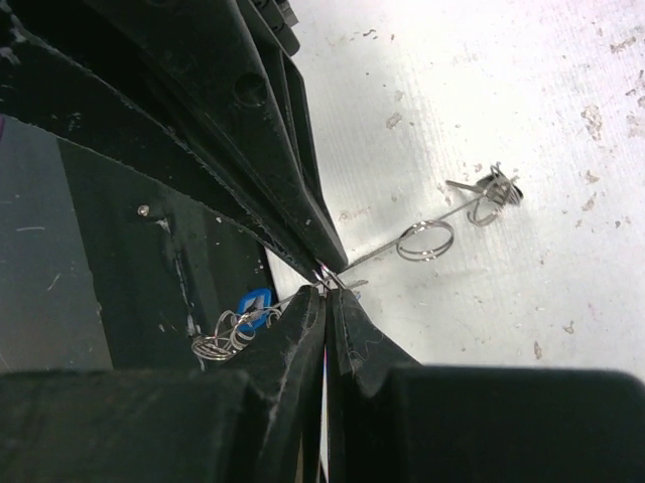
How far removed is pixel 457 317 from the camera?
0.28 metres

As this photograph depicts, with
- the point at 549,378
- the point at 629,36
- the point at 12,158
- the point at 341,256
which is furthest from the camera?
the point at 12,158

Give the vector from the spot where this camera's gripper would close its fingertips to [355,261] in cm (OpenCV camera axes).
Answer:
(2.1, -0.5, 14.5)

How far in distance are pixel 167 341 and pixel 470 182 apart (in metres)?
0.24

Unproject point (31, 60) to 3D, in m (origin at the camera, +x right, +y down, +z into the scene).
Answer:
(-0.053, -0.033, 0.081)

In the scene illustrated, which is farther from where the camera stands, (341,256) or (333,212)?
(333,212)

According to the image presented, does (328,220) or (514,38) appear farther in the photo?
(514,38)

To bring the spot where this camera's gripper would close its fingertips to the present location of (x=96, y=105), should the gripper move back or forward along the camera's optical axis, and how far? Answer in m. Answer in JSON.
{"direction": "back", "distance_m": 0.054}

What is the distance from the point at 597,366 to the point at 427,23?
24.5 centimetres

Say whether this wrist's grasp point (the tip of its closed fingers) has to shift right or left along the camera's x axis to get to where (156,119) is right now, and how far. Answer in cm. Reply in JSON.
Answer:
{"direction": "left", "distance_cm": 4.1}

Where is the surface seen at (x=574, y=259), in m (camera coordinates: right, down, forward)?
(0.158, 0.011, 0.268)

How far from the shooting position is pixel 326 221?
154 millimetres

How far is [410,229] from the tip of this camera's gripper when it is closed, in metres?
0.15

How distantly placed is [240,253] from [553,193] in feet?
0.69

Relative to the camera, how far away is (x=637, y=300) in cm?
26.1

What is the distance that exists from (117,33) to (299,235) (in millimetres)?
75

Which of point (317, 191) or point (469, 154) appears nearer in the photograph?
point (317, 191)

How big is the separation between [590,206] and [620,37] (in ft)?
0.35

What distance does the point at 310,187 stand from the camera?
0.16 metres

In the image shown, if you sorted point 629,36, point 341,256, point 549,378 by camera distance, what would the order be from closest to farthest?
1. point 549,378
2. point 341,256
3. point 629,36

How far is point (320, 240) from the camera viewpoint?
14.8cm

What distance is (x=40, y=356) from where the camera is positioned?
0.34 meters

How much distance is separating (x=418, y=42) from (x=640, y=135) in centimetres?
15.0

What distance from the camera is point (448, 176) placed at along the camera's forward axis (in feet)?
0.93

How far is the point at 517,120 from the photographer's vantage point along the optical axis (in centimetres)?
27.5

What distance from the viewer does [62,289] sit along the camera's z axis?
33.9 centimetres

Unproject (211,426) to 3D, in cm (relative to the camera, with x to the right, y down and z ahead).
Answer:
(-0.9, 1.5, 3.6)
